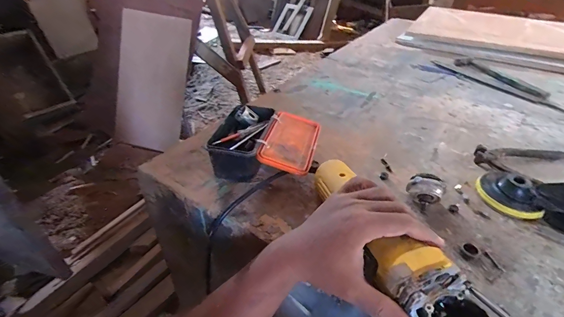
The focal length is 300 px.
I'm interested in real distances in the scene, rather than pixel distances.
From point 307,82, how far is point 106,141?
5.461ft

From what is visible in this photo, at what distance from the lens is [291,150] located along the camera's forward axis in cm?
46.8

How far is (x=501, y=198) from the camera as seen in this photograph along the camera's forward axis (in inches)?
17.41

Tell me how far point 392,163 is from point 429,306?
11.30 inches

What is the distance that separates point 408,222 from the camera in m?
0.299

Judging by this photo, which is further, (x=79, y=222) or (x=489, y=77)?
(x=79, y=222)

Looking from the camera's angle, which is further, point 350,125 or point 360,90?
point 360,90

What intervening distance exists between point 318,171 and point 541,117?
0.588 m

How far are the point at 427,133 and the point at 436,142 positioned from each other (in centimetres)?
3.1

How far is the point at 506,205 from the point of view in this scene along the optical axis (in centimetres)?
43.6

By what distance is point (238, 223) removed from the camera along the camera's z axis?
410mm

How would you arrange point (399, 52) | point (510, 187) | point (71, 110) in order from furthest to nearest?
point (71, 110) > point (399, 52) > point (510, 187)

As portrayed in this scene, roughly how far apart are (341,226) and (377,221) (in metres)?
0.036

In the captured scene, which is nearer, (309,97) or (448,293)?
(448,293)

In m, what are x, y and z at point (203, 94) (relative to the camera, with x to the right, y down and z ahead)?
(-0.662, -0.538, 2.544)

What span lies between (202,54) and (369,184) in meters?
1.709

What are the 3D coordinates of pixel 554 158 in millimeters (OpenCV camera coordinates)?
(488, -1, 528)

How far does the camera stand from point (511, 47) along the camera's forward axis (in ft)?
3.427

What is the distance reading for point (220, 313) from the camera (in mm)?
343

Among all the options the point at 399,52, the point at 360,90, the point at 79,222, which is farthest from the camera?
the point at 79,222

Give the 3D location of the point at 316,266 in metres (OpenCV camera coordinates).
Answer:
(0.035, 0.110, 0.308)

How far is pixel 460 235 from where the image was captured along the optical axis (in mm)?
390

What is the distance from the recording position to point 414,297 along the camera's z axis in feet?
0.854
